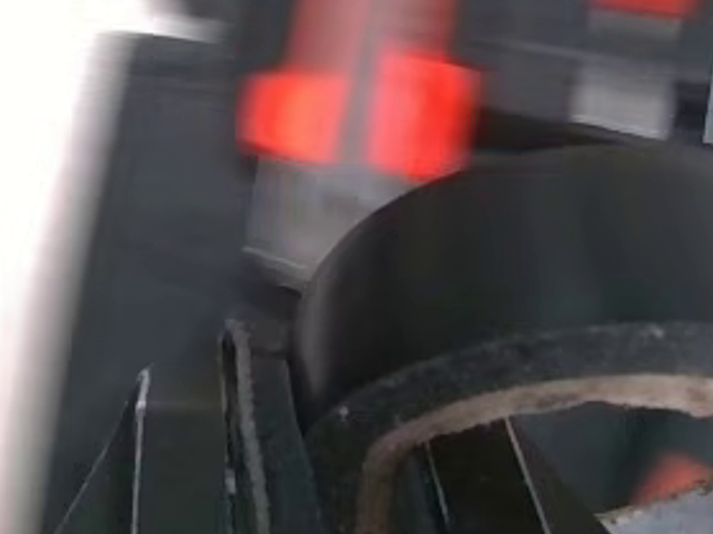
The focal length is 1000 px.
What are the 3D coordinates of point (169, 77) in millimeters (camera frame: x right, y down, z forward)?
(-31, -32, 164)

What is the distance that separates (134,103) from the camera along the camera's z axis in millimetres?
169

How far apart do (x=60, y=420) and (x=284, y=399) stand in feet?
0.360

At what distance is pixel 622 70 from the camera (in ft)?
0.524

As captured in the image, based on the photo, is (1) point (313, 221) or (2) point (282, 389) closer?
(2) point (282, 389)

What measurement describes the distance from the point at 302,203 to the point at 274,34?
0.030 meters

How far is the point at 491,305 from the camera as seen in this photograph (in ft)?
0.229

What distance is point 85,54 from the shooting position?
0.189 m

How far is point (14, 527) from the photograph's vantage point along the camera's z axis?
0.575 ft

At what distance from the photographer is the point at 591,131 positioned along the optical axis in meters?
0.160

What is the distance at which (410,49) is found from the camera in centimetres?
16.3

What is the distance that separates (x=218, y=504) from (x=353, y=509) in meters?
0.016

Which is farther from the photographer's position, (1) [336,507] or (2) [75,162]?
(2) [75,162]

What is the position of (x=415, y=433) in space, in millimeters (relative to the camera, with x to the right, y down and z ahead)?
(4, 12, 74)

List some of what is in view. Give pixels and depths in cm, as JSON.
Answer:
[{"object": "black tape roll", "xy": [645, 366], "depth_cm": 6.9}]

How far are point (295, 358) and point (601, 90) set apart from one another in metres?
0.095

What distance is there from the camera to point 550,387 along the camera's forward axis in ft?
0.233
